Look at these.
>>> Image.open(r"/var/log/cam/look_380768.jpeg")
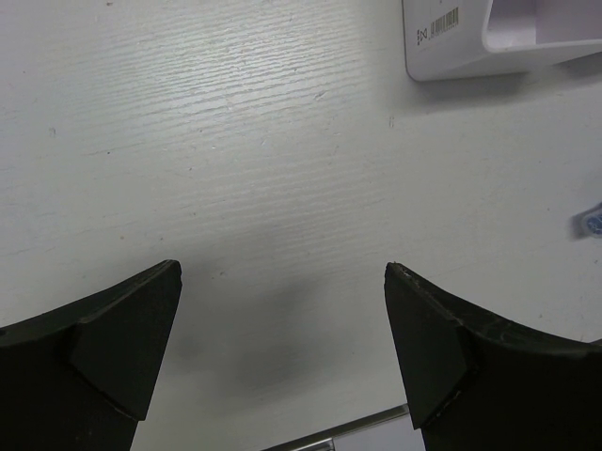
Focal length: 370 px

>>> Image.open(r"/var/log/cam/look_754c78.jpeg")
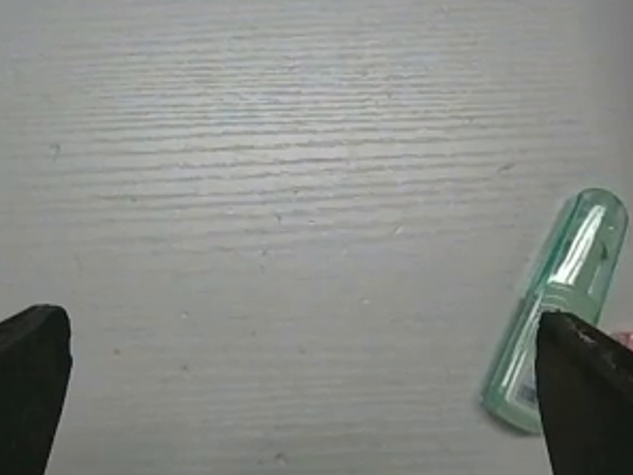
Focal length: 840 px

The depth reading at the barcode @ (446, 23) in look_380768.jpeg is 0.179 m.
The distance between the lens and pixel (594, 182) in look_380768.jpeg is 0.268 m.
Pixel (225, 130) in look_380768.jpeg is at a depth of 0.216 m.
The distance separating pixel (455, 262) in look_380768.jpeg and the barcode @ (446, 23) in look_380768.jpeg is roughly 0.154 m.
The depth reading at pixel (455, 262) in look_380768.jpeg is 0.259 m.
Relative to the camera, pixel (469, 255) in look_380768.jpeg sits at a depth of 0.260 m.
